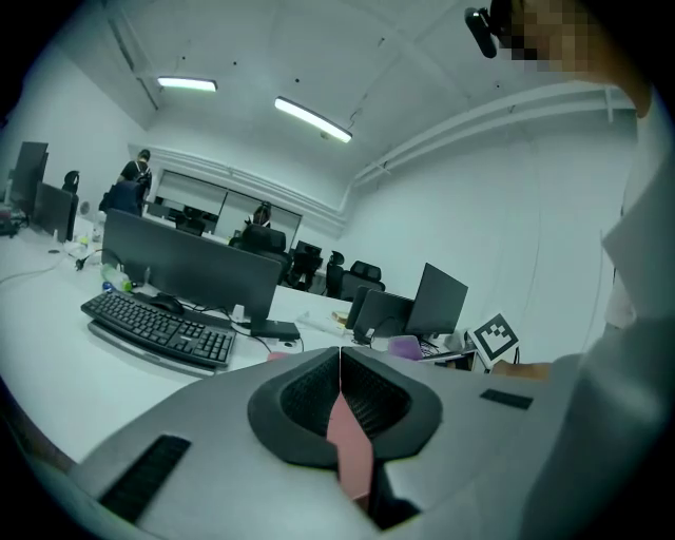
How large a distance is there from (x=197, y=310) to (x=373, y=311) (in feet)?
2.42

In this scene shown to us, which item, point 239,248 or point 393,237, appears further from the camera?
point 393,237

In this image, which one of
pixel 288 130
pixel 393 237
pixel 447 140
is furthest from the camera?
pixel 288 130

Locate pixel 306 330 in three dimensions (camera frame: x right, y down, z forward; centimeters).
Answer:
(-14.1, 27.1, 66.8)

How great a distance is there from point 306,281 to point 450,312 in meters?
2.42

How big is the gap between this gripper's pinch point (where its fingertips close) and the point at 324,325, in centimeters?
64.8

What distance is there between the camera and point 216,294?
1.630 ft

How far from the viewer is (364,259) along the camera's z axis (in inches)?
107.02

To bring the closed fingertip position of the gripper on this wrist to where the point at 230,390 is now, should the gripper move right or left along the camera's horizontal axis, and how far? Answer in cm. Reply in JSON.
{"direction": "left", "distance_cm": 5.4}

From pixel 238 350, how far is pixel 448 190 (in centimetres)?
227.3

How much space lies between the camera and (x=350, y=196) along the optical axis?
3.51m

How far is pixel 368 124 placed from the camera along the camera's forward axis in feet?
6.72

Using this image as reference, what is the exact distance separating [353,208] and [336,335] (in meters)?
3.42

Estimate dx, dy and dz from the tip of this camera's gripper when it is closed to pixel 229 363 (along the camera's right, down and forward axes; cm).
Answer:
(-28.7, 18.9, 21.7)

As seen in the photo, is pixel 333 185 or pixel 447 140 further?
pixel 333 185

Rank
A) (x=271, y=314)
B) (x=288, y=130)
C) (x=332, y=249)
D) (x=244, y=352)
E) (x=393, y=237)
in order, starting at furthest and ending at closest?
1. (x=332, y=249)
2. (x=288, y=130)
3. (x=393, y=237)
4. (x=271, y=314)
5. (x=244, y=352)

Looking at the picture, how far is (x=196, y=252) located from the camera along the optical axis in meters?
0.45

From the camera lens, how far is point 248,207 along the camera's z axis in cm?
312.2

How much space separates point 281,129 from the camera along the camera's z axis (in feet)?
8.07

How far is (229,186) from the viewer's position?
2.79 m

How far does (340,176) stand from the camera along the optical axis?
3227 mm

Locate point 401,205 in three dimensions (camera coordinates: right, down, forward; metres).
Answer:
(0.954, -0.974, 2.233)

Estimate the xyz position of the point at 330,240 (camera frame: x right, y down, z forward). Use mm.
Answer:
(-188, -685, 3822)

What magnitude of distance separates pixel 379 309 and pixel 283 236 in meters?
0.93

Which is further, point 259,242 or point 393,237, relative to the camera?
point 393,237

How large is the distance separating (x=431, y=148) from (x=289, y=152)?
2.63m

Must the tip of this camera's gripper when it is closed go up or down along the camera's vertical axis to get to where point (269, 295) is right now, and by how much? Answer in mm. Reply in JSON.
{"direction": "down", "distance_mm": 49}
